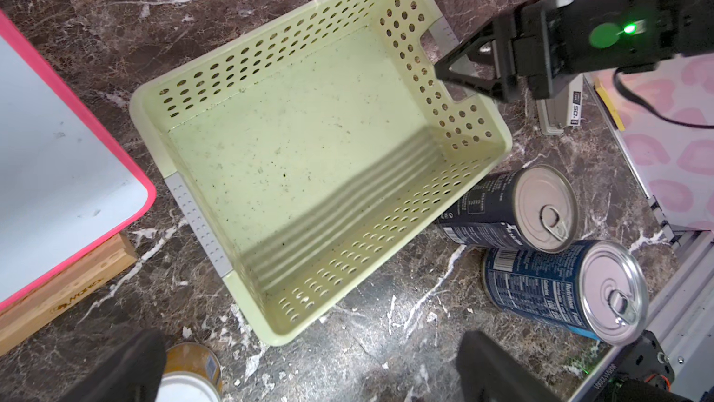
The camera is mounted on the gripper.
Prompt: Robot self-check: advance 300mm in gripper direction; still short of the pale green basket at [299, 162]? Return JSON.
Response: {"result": false}

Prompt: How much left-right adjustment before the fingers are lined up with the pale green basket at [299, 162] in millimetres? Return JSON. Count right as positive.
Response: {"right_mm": -12}

